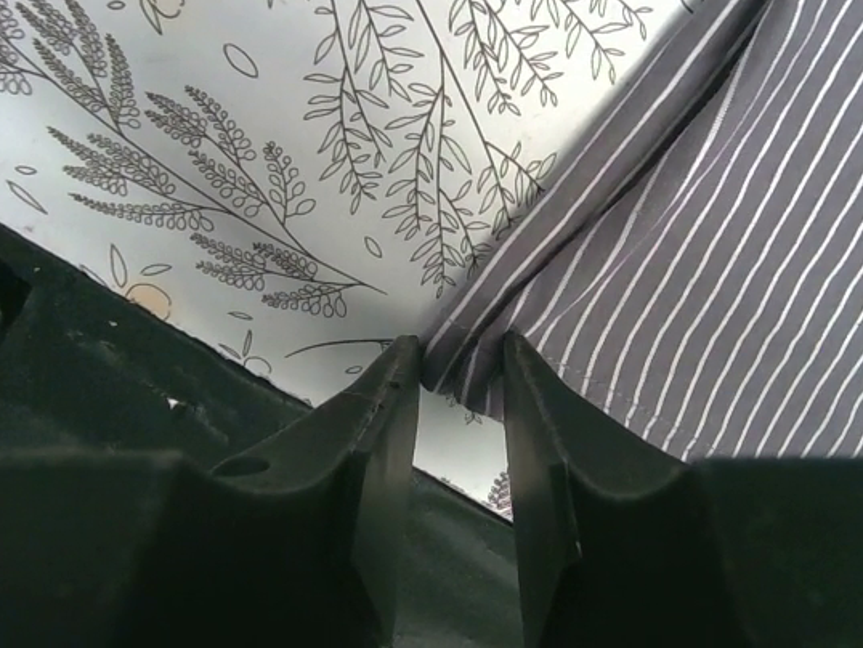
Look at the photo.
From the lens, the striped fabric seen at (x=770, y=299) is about 154 mm away.
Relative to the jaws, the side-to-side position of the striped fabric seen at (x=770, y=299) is 76 mm to the right.
